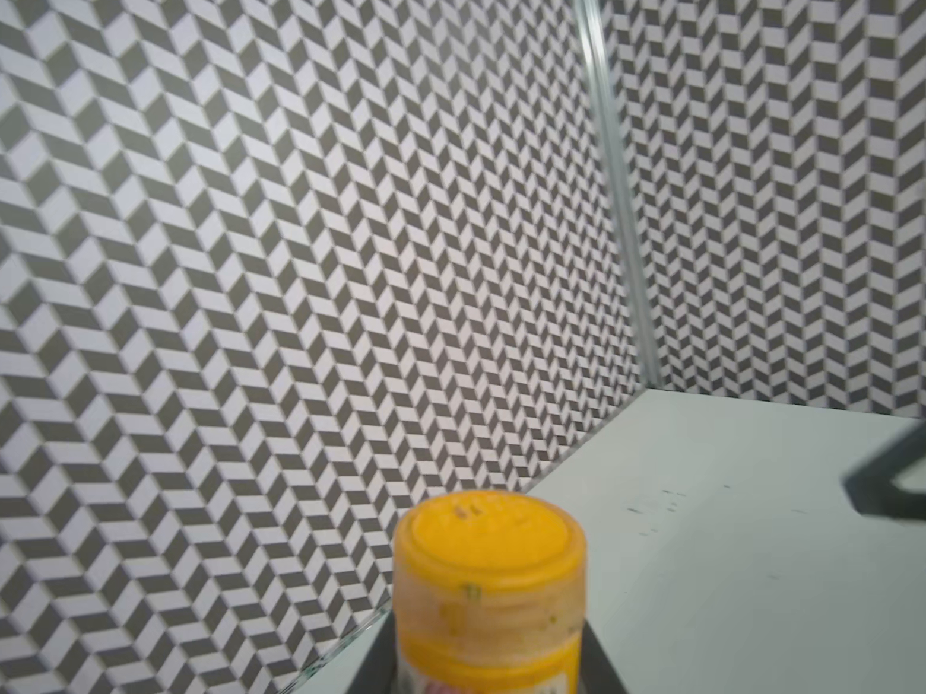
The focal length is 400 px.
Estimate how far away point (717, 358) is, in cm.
69.9
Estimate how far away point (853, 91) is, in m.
0.458
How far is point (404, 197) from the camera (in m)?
0.489
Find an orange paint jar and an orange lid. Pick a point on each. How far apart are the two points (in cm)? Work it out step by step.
Orange paint jar: pixel (490, 604), depth ~ 5.6 cm
Orange lid: pixel (487, 531), depth ~ 6.4 cm
Difference across the image ~ 0.6 cm
Depth difference = 6.4 - 5.6 = 0.8 cm
Straight-line distance = sqrt(difference across the image**2 + depth difference**2) = sqrt(0.6**2 + 0.8**2) = 1.0 cm
